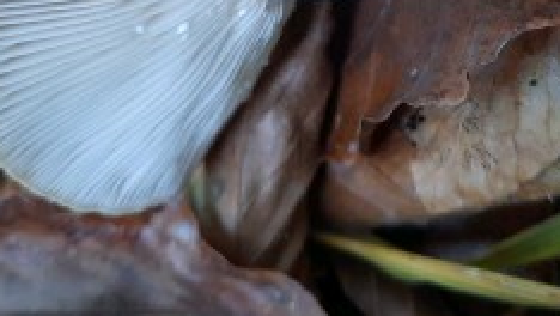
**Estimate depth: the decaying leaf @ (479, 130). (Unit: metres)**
0.24 metres or so.

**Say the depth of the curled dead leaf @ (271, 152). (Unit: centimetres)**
The depth is 26 centimetres.

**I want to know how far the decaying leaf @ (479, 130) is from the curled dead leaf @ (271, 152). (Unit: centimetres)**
They're about 3 centimetres apart.

